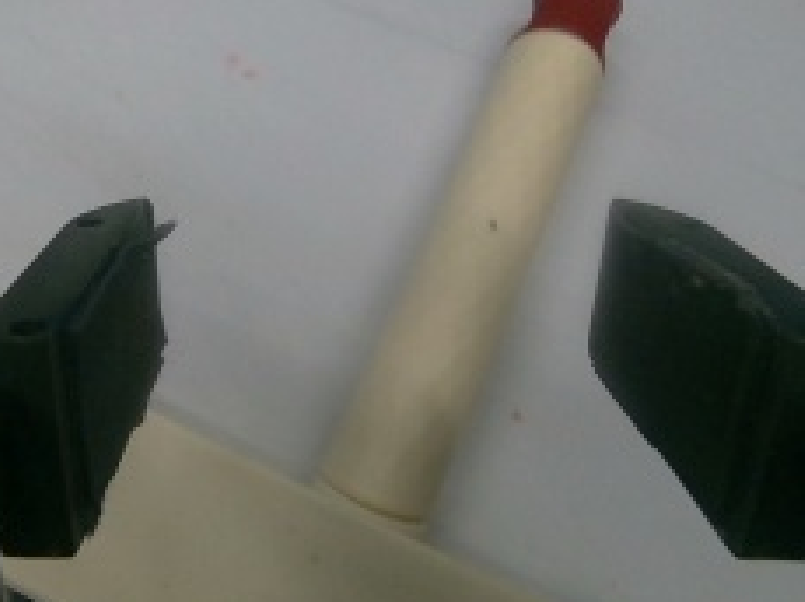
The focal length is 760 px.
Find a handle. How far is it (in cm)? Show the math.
Pixel: (470, 285)
Edge pixels: (436, 218), (529, 259)
Apparent span = sqrt((529 - 436)^2 + (259 - 218)^2) = 102 px
Real span ≈ 2.1 cm
Distance from the camera = focal length * real span / apparent span = 760 * 2.1 / 102 = 15.6 cm
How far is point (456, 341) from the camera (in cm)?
14.7
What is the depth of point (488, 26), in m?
0.205
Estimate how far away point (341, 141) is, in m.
0.181
